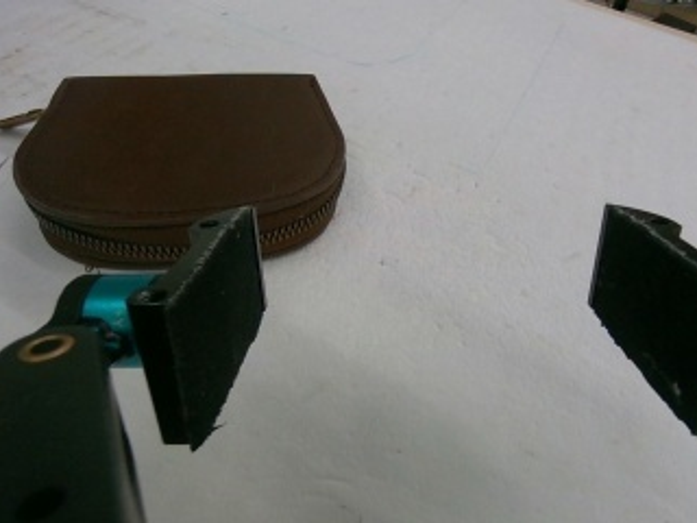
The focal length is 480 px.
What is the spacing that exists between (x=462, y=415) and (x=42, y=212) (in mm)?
138

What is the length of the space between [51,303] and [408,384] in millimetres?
113

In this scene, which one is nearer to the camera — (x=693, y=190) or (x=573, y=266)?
(x=573, y=266)

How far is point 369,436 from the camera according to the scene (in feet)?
0.433

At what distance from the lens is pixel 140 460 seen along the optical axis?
0.411ft

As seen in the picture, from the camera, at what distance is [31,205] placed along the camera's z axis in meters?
0.151

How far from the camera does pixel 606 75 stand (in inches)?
11.18

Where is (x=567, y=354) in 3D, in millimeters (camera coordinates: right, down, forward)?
(73, 31, 152)

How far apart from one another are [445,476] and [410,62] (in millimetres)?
230

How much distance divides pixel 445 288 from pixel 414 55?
6.86 inches

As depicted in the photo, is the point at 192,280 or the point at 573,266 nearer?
the point at 192,280

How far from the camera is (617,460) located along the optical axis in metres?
0.130

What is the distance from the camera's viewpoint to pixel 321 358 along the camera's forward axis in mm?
147

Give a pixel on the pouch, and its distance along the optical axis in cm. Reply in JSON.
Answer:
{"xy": [184, 160], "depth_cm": 16.0}

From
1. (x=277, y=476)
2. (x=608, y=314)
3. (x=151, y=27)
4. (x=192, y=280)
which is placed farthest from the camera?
(x=151, y=27)

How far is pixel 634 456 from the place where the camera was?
0.131m

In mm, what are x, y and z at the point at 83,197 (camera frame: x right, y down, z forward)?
(-78, -19, 147)

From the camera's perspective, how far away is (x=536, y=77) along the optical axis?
0.903 ft
